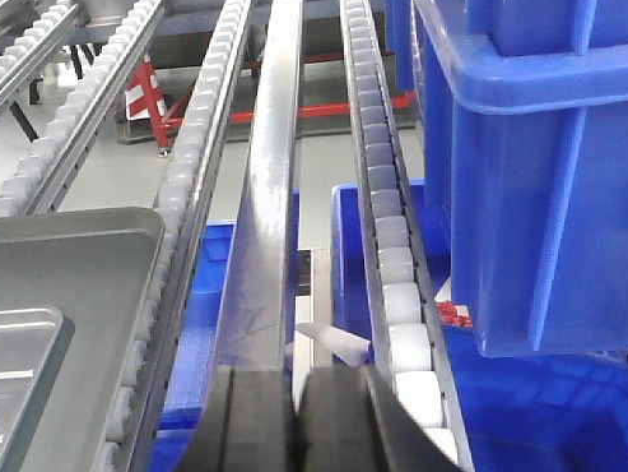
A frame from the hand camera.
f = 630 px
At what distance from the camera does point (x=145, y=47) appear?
35.6 in

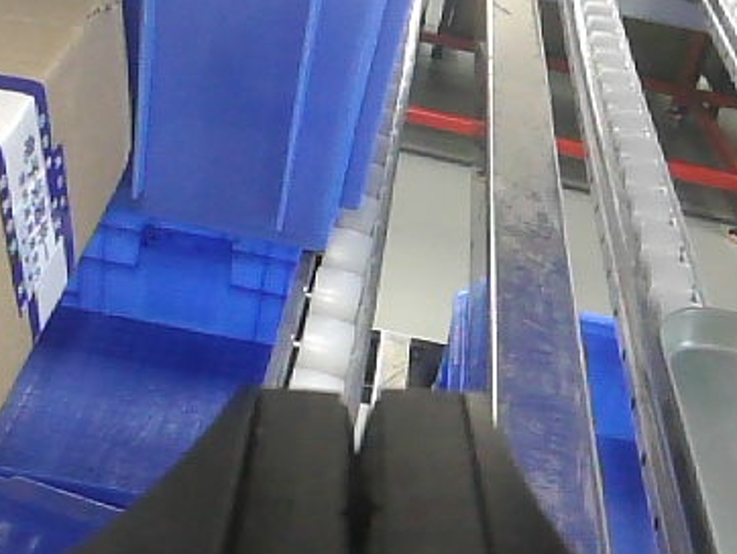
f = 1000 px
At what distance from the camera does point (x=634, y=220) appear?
21.8 in

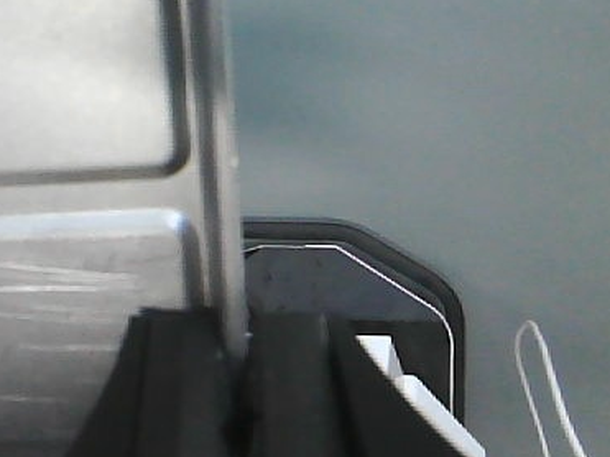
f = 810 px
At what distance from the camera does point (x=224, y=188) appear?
4.6 in

